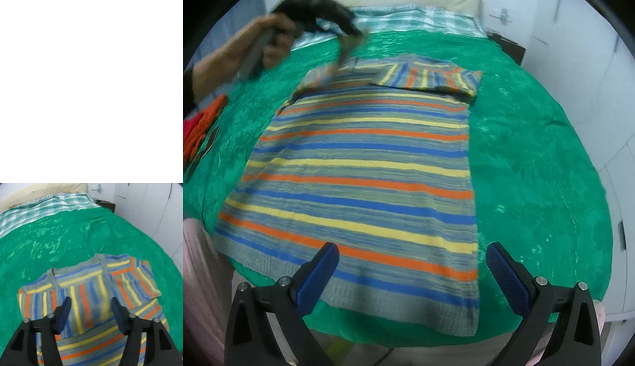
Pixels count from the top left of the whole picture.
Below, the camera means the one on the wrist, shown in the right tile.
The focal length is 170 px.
Which is at a greater distance from the camera, the green blanket seen at (536, 168) or the sleeve seen at (428, 76)?
A: the green blanket B: the sleeve
B
Tell me the distance from the camera to the surface at (536, 96).
A: 60.0 cm B: 28.8 cm
B
Give the depth of the surface at (458, 195) relative to the camera.
A: 3.8 cm B: 17.3 cm C: 37.0 cm D: 8.0 cm
B
